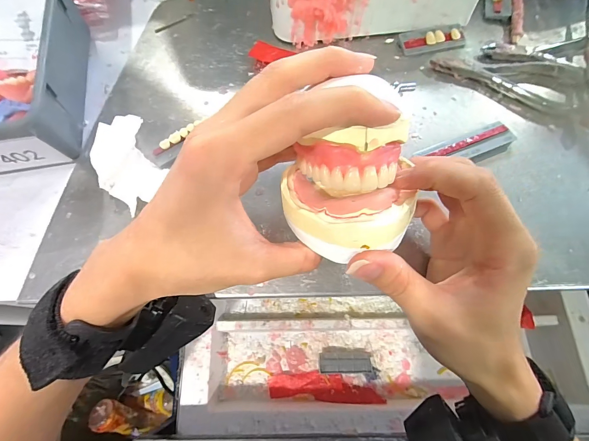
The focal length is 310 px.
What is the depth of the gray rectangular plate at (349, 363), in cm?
35.7
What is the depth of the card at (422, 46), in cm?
29.6
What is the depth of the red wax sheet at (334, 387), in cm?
34.6
